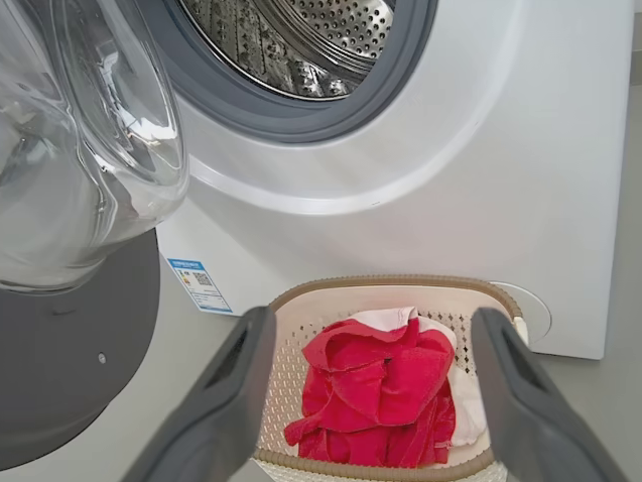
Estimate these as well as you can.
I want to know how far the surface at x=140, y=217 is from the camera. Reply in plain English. The depth of the surface at x=140, y=217 is 0.361 m.
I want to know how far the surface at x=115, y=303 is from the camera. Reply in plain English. The depth of the surface at x=115, y=303 is 0.369 m.
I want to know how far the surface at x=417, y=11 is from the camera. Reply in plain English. The depth of the surface at x=417, y=11 is 0.394 m.
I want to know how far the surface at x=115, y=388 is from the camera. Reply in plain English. The depth of the surface at x=115, y=388 is 0.331 m.
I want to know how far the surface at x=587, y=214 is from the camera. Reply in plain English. The depth of the surface at x=587, y=214 is 0.417 m.
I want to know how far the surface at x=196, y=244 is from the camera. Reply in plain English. The depth of the surface at x=196, y=244 is 0.693 m.
